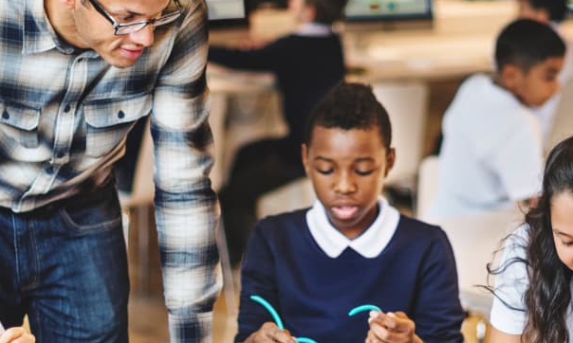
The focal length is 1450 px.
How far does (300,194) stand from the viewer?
16.0ft

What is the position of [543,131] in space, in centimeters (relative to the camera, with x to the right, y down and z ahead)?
(88, -14, 495)

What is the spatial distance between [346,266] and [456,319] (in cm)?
23

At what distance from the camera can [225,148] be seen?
5.54 metres

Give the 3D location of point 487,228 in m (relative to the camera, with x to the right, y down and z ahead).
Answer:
(0.51, 0.15, 3.67)

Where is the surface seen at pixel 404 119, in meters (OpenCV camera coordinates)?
(0.42, -0.18, 5.10)

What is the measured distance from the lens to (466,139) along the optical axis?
414 cm

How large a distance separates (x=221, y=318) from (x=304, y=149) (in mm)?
2006

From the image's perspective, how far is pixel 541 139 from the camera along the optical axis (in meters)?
4.23

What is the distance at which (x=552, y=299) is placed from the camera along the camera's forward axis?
2288mm

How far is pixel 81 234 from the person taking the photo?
8.45 feet

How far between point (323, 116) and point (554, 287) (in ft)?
2.31

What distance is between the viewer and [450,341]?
2.73 metres

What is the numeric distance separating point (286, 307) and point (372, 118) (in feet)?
1.31

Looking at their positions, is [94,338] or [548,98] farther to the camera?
[548,98]

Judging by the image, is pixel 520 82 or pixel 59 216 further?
pixel 520 82

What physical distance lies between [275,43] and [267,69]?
112 millimetres

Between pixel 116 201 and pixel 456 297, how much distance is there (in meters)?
0.67

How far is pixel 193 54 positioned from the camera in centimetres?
246

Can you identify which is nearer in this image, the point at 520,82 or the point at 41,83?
the point at 41,83

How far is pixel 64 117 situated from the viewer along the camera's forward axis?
2.43m

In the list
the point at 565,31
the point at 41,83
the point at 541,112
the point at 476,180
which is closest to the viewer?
the point at 41,83

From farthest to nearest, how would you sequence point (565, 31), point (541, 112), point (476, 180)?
point (565, 31) > point (541, 112) > point (476, 180)
